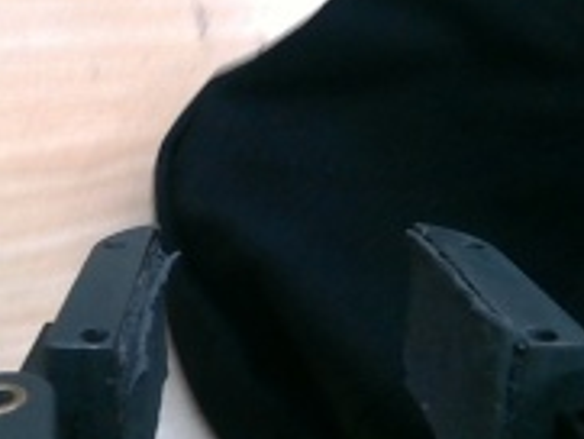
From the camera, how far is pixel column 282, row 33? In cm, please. 27.2 centimeters
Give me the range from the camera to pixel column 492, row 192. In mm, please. 227 millimeters
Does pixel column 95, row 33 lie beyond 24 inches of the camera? no
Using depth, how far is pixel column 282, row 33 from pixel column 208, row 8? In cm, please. 3.1 centimeters
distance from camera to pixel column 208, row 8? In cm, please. 27.4 centimeters
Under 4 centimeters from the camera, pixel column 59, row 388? no
